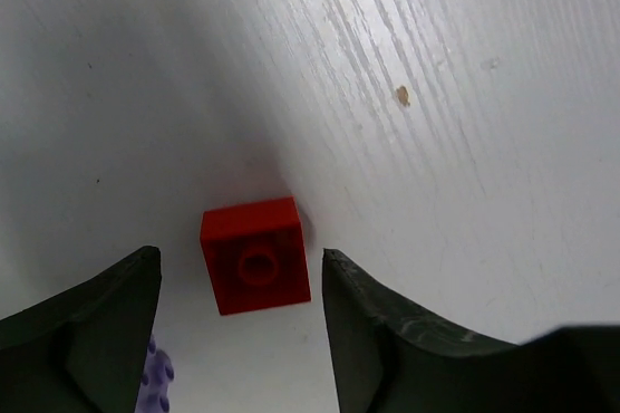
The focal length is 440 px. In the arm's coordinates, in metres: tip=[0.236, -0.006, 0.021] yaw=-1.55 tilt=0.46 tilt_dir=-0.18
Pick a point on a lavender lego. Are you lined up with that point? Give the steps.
Lavender lego: at (156, 396)
Spot straight below the gripper: (239, 257)
Error right in the image ≈ -0.032 m
Error up in the image ≈ -0.056 m
Image right, in the arm's axes = (cos(yaw), sin(yaw)) = (cos(-1.55), sin(-1.55)) = (0.021, -1.000)
Image up, in the arm's axes = (-sin(yaw), cos(yaw)) = (1.000, 0.021)
Move = error right * image right + error up * image up = -0.032 * (0.021, -1.000) + (-0.056) * (1.000, 0.021) = (-0.057, 0.031) m
New position = tip + move = (0.236, -0.006) + (-0.057, 0.031) = (0.179, 0.025) m
Distance to move = sqrt((-0.057)^2 + 0.031^2) = 0.065 m
Lined up (within 0.02 m)? 0.065 >= 0.02, so no
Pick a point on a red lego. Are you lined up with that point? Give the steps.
Red lego: at (255, 256)
Spot straight below the gripper: (239, 257)
Error right in the image ≈ 0.006 m
Error up in the image ≈ 0.003 m
Image right, in the arm's axes = (cos(yaw), sin(yaw)) = (cos(-1.55), sin(-1.55)) = (0.021, -1.000)
Image up, in the arm's axes = (-sin(yaw), cos(yaw)) = (1.000, 0.021)
Move = error right * image right + error up * image up = 0.006 * (0.021, -1.000) + 0.003 * (1.000, 0.021) = (0.003, -0.006) m
New position = tip + move = (0.236, -0.006) + (0.003, -0.006) = (0.239, -0.012) m
Distance to move = sqrt(0.003^2 + (-0.006)^2) = 0.007 m
Lined up (within 0.02 m)? 0.007 < 0.02, so yes
